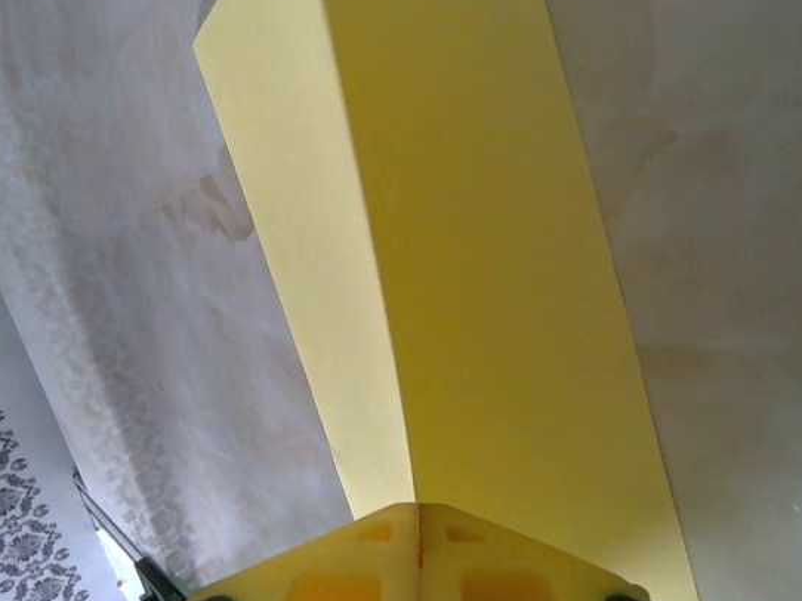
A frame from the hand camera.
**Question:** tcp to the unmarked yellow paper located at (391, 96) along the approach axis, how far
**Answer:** 0.028 metres

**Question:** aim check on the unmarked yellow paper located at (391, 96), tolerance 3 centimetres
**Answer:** no

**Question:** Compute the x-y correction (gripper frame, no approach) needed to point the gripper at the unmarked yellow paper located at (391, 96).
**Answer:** 0.004 metres to the left and 0.063 metres up

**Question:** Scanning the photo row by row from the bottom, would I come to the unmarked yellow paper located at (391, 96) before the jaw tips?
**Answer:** no

